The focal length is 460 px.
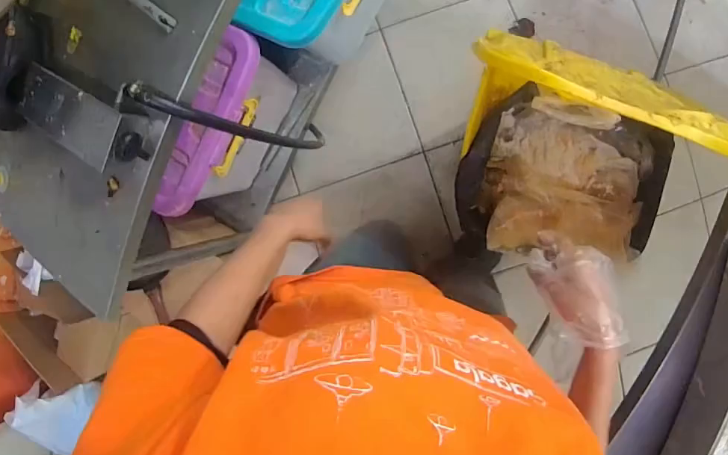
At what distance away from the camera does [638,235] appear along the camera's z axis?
72.3cm

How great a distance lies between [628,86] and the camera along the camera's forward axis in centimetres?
57.7

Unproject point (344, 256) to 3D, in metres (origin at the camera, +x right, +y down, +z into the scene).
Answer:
(-0.028, 0.043, 0.683)

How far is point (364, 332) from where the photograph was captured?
0.274 m

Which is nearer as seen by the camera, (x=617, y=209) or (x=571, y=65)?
(x=571, y=65)

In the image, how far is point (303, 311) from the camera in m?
0.388

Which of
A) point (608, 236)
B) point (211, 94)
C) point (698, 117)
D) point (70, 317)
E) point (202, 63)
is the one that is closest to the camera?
point (698, 117)

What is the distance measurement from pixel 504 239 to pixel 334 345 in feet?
1.876

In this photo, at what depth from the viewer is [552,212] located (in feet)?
2.458

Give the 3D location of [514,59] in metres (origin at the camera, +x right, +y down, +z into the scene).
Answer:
(0.170, -0.189, 0.477)

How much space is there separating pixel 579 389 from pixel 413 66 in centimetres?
107.7

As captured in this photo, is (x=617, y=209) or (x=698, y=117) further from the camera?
(x=617, y=209)

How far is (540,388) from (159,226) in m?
0.974

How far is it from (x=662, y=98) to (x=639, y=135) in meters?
0.218

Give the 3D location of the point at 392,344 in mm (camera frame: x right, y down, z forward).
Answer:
(17, 71, 272)

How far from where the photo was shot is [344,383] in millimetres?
240

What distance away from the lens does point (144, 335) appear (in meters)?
0.348

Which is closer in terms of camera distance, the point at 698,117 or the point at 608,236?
the point at 698,117

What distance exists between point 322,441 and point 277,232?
0.334 metres

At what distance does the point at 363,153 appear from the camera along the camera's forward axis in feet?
4.339

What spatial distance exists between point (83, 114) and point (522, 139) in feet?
2.439

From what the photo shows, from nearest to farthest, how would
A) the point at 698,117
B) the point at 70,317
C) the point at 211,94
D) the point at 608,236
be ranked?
the point at 698,117, the point at 608,236, the point at 211,94, the point at 70,317

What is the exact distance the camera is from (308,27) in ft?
2.578
